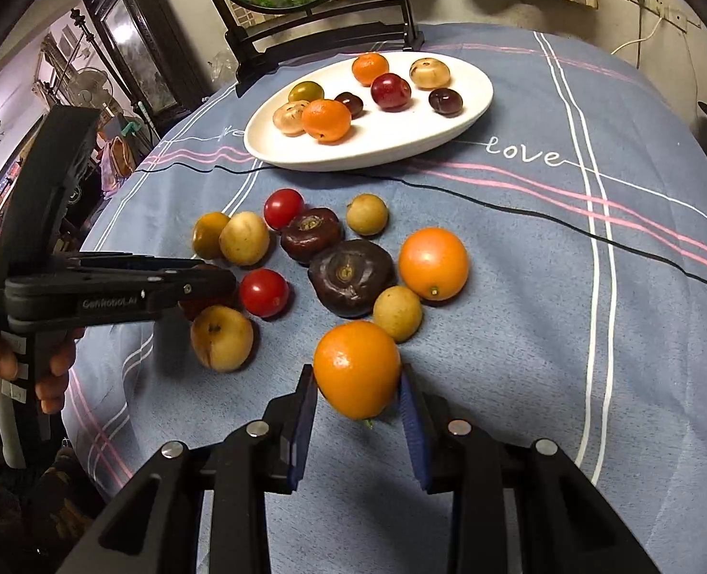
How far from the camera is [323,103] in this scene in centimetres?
22.2

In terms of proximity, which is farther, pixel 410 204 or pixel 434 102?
pixel 434 102

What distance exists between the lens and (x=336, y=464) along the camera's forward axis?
128mm

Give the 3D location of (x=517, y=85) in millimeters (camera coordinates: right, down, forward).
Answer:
(183, -231, 237)

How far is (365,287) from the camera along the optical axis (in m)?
0.156

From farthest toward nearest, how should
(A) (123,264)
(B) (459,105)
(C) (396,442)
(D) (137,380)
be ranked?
(B) (459,105) → (D) (137,380) → (A) (123,264) → (C) (396,442)

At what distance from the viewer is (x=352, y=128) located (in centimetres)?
26.1

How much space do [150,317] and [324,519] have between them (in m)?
0.130

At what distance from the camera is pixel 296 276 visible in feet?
0.639

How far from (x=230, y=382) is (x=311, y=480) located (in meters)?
0.079

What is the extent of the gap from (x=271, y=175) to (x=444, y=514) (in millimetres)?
294

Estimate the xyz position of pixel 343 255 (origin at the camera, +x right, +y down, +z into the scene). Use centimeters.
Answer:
(-0.6, -1.8, 16.7)

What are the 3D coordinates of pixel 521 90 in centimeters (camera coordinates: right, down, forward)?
(18.2, -22.0, 23.1)

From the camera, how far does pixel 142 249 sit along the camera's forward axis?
0.929ft

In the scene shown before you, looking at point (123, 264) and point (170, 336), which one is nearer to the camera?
point (123, 264)

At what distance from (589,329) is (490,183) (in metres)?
0.120

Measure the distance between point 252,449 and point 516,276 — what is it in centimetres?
15.4

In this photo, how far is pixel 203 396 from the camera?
16.6 cm

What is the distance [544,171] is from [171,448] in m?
0.262

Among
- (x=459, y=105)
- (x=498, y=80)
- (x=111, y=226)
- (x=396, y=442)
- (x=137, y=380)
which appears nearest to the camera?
(x=396, y=442)

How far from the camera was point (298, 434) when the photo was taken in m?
0.076

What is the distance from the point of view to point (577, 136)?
0.591 feet
